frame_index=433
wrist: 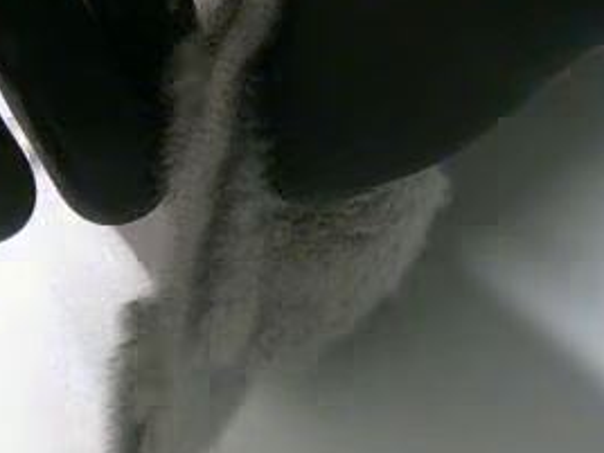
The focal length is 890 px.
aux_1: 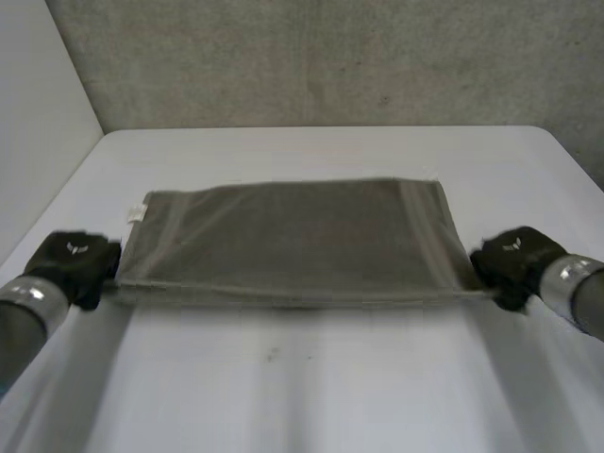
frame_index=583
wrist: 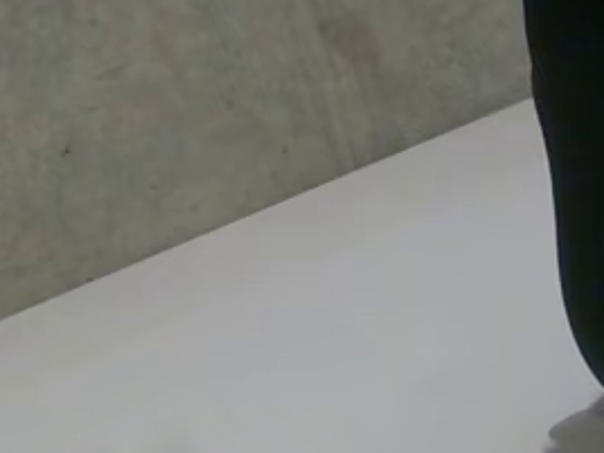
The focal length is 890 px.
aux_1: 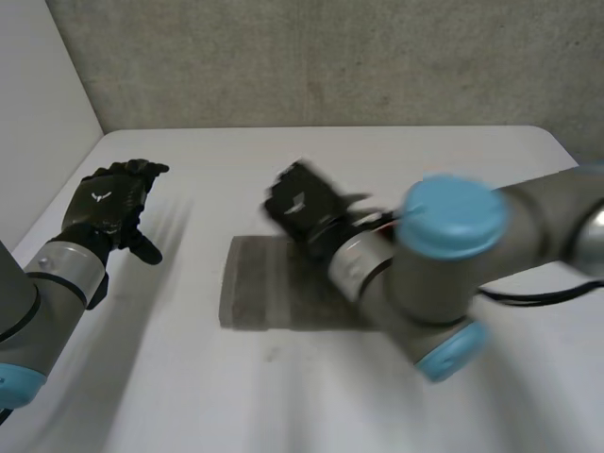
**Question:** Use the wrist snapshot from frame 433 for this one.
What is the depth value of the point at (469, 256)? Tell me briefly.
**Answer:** Maybe 230 millimetres.

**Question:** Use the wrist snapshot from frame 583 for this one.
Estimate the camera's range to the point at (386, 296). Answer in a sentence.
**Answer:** I'd estimate 489 millimetres.

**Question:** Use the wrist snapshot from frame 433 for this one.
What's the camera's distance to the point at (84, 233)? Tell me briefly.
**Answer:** 332 millimetres or so.

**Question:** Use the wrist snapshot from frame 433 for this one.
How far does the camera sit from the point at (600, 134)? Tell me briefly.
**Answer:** About 233 millimetres.

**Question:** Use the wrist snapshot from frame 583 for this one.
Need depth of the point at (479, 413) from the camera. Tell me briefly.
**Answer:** Looks like 362 millimetres.

